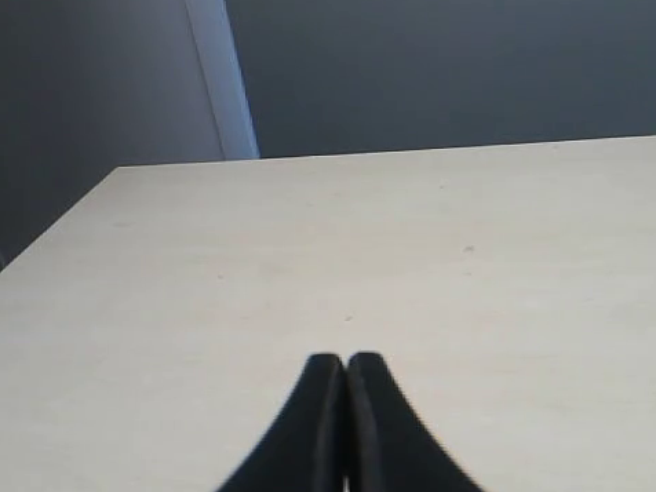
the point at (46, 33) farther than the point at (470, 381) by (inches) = 25.3
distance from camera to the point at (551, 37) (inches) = 35.2
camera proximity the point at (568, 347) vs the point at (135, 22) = point at (568, 347)
